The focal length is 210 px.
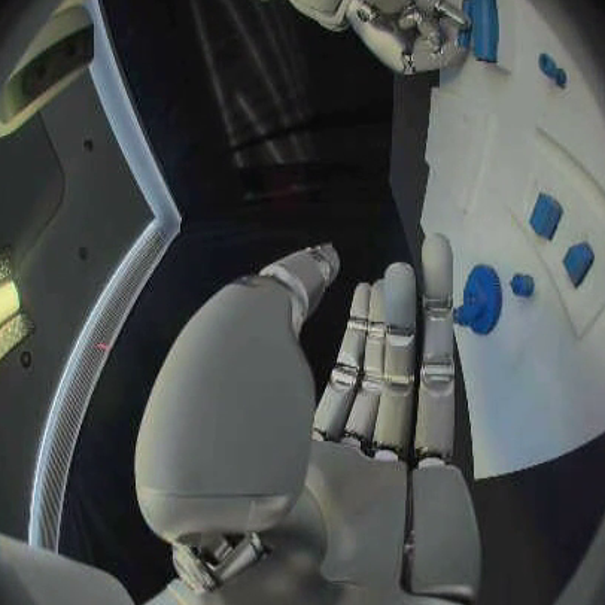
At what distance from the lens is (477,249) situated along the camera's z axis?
0.181 metres

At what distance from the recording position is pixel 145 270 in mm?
1101

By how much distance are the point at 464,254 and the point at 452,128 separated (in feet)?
0.443

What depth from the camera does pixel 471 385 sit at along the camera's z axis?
0.184m

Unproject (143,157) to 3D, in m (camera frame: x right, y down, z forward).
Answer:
(-1.225, -0.935, 1.157)

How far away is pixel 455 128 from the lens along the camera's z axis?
0.598 ft

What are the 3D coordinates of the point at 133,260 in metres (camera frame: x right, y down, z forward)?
(-1.077, -0.237, 1.026)

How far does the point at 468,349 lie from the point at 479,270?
0.079 meters

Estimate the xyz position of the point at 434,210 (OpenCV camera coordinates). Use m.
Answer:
(0.228, -0.131, 0.299)

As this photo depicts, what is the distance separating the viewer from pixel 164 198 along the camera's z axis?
4.362 feet

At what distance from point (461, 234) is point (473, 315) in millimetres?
102

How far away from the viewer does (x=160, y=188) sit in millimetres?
1300

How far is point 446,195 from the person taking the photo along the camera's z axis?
0.803 feet

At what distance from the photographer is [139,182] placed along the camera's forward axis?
3.661 ft

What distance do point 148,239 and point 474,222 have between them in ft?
5.291

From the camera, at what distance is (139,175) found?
1120 mm
